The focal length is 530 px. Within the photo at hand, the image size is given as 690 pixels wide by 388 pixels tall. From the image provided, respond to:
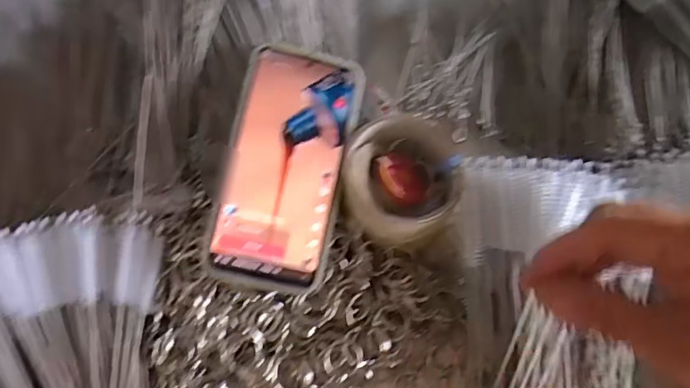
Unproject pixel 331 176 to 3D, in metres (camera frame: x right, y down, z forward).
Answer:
(-0.009, -0.012, 0.362)

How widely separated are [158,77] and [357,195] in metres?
0.163

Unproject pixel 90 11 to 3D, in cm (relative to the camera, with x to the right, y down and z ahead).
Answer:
(-18.7, -13.4, 38.8)

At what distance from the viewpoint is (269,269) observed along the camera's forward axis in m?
0.348

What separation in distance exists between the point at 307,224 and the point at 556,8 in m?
0.271

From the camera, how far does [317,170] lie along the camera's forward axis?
0.361 meters

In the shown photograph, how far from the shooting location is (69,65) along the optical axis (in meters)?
0.393

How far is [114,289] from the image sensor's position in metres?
0.345

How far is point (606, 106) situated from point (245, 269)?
1.002ft

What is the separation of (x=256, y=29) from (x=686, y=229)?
29.3 cm

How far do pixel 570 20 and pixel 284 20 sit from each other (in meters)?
0.234

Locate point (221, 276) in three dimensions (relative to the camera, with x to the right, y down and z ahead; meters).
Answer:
(-0.081, 0.054, 0.344)

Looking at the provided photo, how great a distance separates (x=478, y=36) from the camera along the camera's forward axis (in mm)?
435

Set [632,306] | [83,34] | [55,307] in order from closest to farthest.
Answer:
1. [632,306]
2. [55,307]
3. [83,34]

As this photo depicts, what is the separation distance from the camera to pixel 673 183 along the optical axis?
0.347 metres

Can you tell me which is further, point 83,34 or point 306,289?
point 83,34

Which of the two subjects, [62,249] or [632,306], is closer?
[632,306]

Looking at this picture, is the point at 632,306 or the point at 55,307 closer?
the point at 632,306

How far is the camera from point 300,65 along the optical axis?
14.54 inches

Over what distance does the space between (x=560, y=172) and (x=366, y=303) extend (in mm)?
155

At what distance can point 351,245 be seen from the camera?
0.375 m

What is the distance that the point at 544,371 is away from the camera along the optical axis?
1.109ft

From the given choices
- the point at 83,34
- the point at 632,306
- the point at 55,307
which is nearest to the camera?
the point at 632,306
